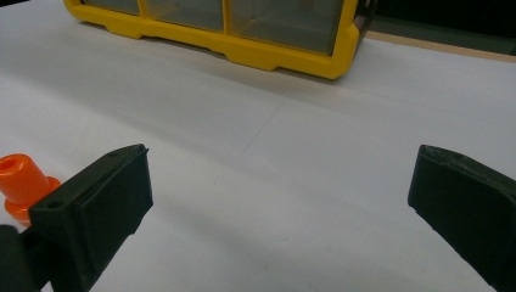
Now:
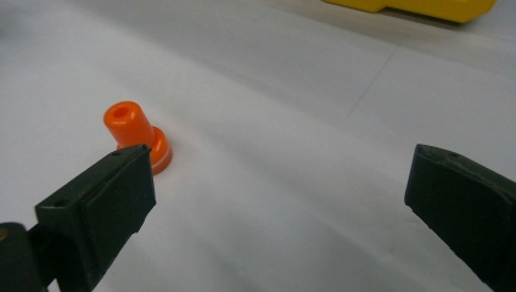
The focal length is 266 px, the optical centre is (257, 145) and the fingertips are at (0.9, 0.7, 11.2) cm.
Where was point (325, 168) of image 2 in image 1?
[217, 204]
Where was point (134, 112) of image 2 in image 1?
[23, 163]
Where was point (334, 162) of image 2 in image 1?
[225, 198]
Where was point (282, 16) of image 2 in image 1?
[194, 74]
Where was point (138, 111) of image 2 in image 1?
[27, 162]
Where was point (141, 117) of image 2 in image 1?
[31, 168]
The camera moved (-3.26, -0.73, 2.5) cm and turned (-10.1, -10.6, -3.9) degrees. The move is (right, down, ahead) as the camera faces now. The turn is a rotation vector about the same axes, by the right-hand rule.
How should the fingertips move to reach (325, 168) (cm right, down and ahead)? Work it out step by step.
Same point in image 1: (217, 204)
Lens distortion: small
With the camera's turn undone = (217, 204) rotated by (10.1, 10.6, 3.9) degrees = (265, 155)
Shift in x = 265 - 325 = -60 px
Pixels from centre = 265 - 257 = 8 px
Depth = (focal length * move right - pixels from centre * move ahead) / shift = (266 * (-3.26) - 8 * 2.5) / (-60) = (-867.16 - 20) / (-60) = -887.16 / (-60) = 14.8 cm
Right of the camera = (x - centre x) * depth / focal length = (325 - 257) * 14.8 / 266 = 3.8 cm
Down from the camera = (y - centre y) * depth / focal length = (168 - 145) * 14.8 / 266 = 1.3 cm
Offset = (right, down, depth) - fingertips = (3.8, 1.3, 14.8) - (0.9, 0.7, 11.2) = (2.9, 0.6, 3.6) cm
Between the fingers? no
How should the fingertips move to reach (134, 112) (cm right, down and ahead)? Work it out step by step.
Same point in image 1: (23, 163)
Lens distortion: small
With the camera's turn undone = (23, 163) rotated by (10.1, 10.6, 3.9) degrees = (98, 104)
Shift in x = 98 - 134 = -36 px
Pixels from centre = 98 - 257 = -159 px
Depth = (focal length * move right - pixels from centre * move ahead) / shift = (266 * (-3.26) - (-159) * 2.5) / (-36) = (-867.16 - (-397.5)) / (-36) = -469.66 / (-36) = 13.0 cm
Right of the camera = (x - centre x) * depth / focal length = (134 - 257) * 13.0 / 266 = -6.0 cm
Down from the camera = (y - centre y) * depth / focal length = (112 - 145) * 13.0 / 266 = -1.6 cm
Offset = (right, down, depth) - fingertips = (-6.0, -1.6, 13.0) - (0.9, 0.7, 11.2) = (-6.9, -2.3, 1.8) cm
Between the fingers? no
